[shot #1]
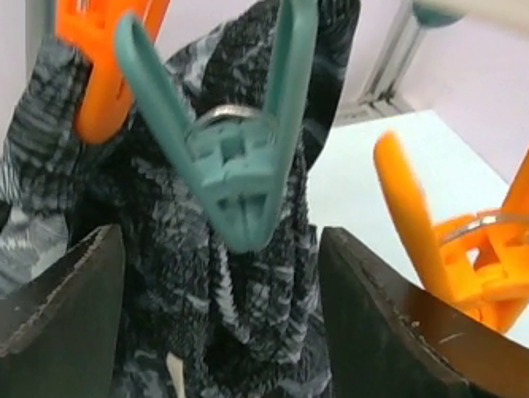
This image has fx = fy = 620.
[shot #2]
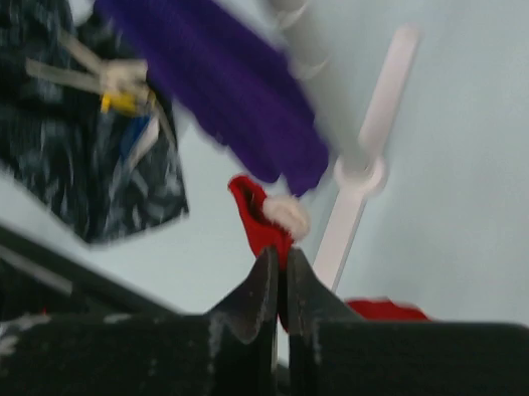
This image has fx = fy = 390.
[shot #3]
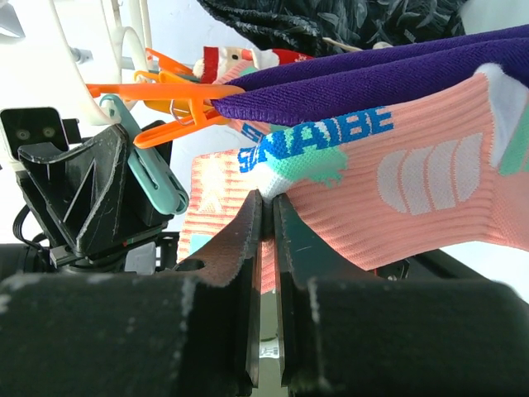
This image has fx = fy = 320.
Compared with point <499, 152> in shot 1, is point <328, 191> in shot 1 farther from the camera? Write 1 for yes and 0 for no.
0
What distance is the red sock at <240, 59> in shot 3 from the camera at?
approximately 10.9in
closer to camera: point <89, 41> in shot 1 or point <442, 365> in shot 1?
point <442, 365> in shot 1
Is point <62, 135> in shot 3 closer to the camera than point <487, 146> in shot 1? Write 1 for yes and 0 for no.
1
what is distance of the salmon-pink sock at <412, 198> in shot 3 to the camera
approximately 5.9in
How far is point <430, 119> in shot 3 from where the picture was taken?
approximately 5.6in
